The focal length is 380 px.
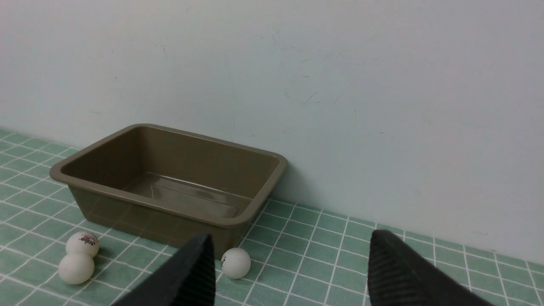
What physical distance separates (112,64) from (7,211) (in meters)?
0.30

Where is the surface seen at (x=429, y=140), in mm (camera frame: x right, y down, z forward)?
(222, -29, 578)

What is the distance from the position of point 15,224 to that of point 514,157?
747 millimetres

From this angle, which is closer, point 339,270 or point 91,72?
point 339,270

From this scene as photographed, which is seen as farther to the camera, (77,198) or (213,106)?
(213,106)

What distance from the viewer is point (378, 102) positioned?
575 millimetres

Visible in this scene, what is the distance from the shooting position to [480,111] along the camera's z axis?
0.54 m

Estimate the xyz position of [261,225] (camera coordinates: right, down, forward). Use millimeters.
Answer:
(-32, 109, 638)

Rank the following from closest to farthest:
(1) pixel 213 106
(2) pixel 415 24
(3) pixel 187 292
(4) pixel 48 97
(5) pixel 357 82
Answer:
(3) pixel 187 292 → (2) pixel 415 24 → (5) pixel 357 82 → (1) pixel 213 106 → (4) pixel 48 97

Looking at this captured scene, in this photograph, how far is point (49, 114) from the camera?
31.51 inches

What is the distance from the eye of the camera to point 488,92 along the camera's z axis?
0.52 meters

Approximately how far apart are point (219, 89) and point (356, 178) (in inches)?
10.84

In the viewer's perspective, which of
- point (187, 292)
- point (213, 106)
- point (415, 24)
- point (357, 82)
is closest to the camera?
point (187, 292)

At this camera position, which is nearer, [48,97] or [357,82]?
[357,82]

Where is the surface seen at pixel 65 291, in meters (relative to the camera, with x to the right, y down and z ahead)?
(-0.270, 0.165, 0.485)

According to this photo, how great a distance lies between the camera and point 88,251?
20.02 inches

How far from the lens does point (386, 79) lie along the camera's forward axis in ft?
1.82

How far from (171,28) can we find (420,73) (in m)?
0.39

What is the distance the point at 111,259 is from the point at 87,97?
0.36 metres

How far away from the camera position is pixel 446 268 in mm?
581

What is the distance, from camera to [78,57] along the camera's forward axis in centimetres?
71.1

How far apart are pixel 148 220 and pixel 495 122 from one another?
1.656ft

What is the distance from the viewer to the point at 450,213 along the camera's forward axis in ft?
2.04
